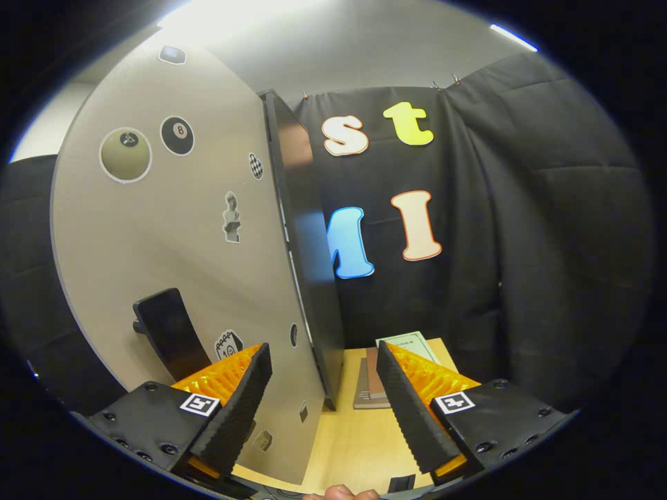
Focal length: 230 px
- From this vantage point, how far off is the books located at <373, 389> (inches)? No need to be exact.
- 20 inches
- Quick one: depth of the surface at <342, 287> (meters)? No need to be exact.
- 0.86 meters
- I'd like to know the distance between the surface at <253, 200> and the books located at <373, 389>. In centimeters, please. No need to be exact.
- 62 centimeters
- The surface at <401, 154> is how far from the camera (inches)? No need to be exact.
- 32 inches
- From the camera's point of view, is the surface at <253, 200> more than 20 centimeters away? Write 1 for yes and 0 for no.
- 1
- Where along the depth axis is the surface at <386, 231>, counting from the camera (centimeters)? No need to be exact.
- 84 centimeters
